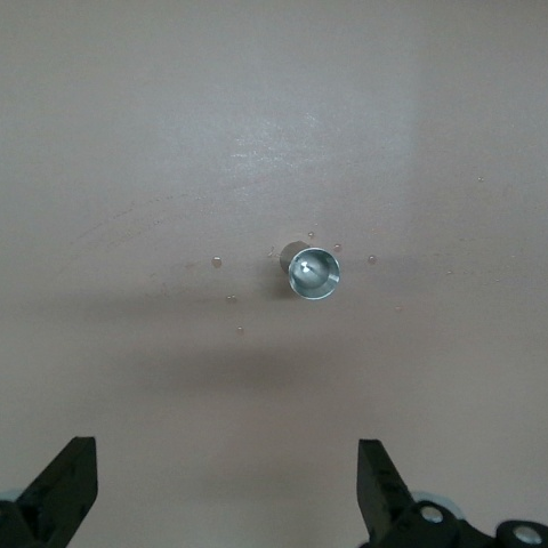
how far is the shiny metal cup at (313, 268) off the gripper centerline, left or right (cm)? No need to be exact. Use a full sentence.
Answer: Centering the tool tip on the shiny metal cup at (313, 268) calls for a sideways translation of 6 cm to the right.
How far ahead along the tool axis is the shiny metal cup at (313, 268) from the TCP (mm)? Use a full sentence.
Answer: In the pointing direction, the distance still to close between the jaws and the shiny metal cup at (313, 268) is 263 mm.
